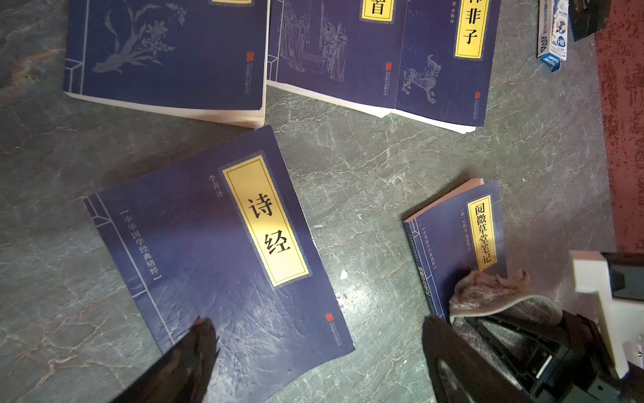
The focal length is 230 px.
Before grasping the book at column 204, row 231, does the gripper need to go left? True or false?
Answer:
True.
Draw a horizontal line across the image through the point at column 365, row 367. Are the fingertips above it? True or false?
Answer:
True.
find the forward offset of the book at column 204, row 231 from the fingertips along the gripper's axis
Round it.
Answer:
7 cm.
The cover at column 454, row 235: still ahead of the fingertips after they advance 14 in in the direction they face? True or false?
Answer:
False.
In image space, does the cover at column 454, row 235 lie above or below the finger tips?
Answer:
Above.
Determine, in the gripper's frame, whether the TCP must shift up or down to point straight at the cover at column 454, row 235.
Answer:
Down.
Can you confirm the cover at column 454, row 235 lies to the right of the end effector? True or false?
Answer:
True.
